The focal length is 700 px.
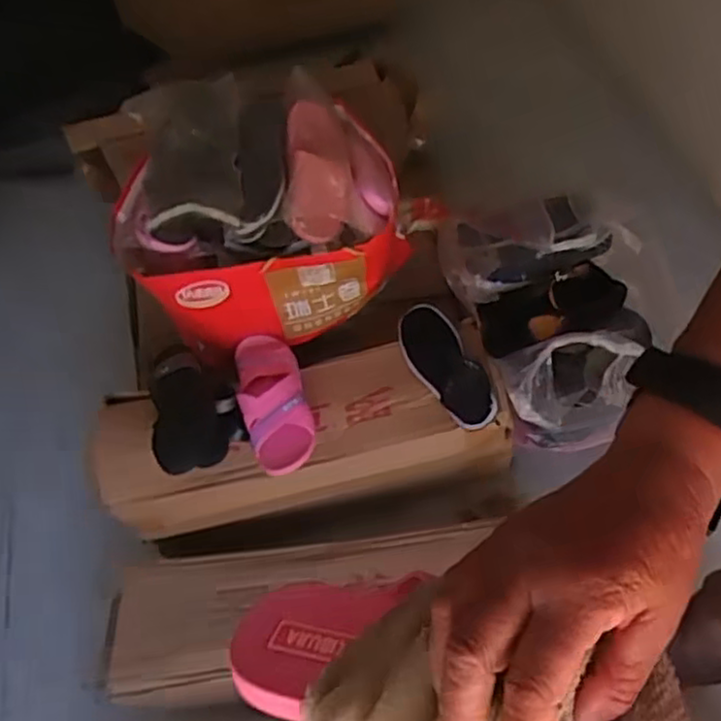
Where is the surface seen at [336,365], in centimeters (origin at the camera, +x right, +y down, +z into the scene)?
(-3.5, 0.8, 115.5)

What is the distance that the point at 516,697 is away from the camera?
0.809 ft

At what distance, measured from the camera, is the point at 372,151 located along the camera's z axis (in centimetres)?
112.5

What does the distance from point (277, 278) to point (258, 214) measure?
0.108 m

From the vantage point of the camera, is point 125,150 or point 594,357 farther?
point 125,150

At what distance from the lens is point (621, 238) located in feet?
3.918

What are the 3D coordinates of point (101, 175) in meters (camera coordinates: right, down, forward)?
(-0.507, -0.368, 1.480)

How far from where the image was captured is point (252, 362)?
114.1 cm

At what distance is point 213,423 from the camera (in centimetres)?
112.1

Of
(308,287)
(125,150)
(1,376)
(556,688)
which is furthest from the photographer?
(125,150)

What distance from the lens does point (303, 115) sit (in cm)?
106.3

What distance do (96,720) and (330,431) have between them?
59.6 cm

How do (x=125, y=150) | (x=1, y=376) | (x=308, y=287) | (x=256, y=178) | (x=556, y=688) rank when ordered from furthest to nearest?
(x=125, y=150) > (x=1, y=376) > (x=308, y=287) > (x=256, y=178) > (x=556, y=688)

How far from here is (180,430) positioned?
1.100 metres

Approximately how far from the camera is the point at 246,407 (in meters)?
1.034

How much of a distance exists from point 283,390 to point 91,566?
24.57 inches

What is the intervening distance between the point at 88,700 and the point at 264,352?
62.6 centimetres

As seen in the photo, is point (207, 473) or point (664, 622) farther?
point (207, 473)

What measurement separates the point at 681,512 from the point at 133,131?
1381 mm

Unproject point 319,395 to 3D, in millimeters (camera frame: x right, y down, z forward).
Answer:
(-60, 56, 1131)

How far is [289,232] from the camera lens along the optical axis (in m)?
1.063

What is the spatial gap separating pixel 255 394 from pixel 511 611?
0.803m
